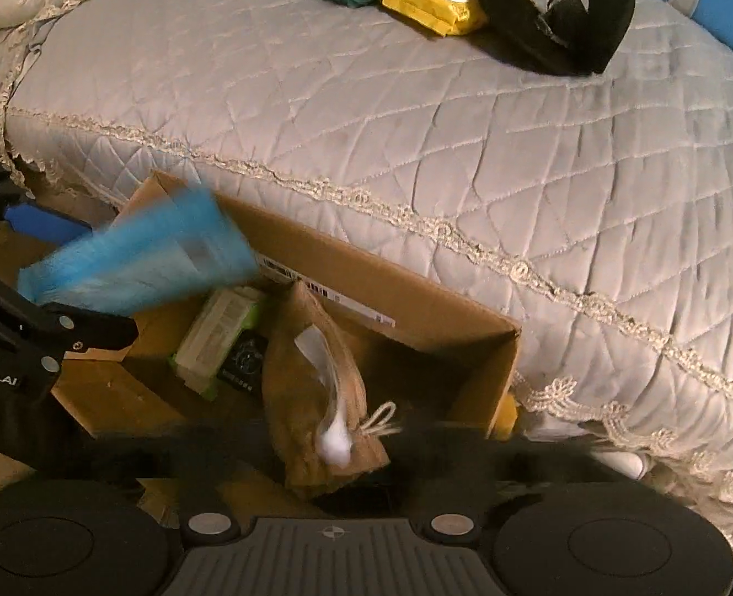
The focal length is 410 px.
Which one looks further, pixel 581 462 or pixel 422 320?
pixel 422 320

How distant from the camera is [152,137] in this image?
309 mm

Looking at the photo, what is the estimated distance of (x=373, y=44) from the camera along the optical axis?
0.314m

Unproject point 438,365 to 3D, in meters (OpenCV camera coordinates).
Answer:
(0.049, 0.045, 0.274)

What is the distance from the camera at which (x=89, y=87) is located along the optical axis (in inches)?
13.29

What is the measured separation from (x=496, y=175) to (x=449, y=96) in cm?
7.9

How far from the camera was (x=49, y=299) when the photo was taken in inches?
6.44

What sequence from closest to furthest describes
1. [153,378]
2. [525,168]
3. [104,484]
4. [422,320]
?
[104,484]
[422,320]
[525,168]
[153,378]

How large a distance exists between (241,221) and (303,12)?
256 mm

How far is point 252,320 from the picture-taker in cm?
32.2

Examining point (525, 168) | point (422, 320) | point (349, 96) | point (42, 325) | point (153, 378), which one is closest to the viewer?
point (42, 325)

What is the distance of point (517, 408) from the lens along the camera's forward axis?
292 mm

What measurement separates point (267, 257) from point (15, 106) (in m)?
0.496

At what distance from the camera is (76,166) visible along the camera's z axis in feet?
1.198

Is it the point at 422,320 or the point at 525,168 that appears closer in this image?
the point at 422,320

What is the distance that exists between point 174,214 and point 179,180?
0.300ft

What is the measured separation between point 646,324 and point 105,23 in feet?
2.263

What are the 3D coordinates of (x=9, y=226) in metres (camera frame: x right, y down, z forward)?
(-0.189, -0.040, 0.157)

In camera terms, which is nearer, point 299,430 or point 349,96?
point 299,430

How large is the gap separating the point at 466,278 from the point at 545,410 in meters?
0.115

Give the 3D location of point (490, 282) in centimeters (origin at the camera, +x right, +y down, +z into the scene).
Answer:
(8.0, -1.0, 25.7)

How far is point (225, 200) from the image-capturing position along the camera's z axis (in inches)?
9.46

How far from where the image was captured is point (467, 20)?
29.1 centimetres
